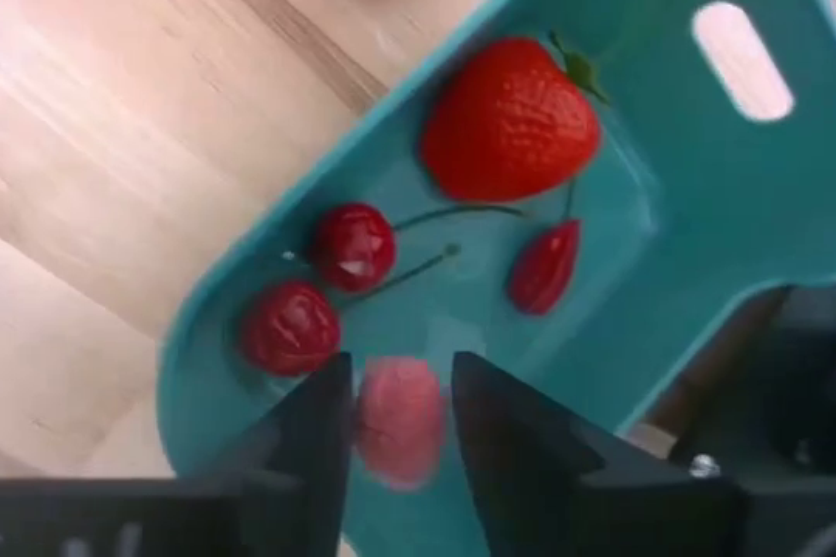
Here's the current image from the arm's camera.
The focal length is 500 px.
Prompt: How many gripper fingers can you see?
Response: Two gripper fingers.

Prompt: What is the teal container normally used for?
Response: It is a tray, normally used for holding or carrying things.

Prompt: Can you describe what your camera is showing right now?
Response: I see a teal tray on a light wooden surface, holding several red fruit-like items, including a large strawberry-like one with a green top. Two dark gripper fingers reach in from the bottom of the view, with a pinkish-red rounded object between them.

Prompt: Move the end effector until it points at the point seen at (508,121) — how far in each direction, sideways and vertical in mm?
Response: right by 25, up by 49

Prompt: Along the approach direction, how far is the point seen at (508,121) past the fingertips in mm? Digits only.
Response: 31

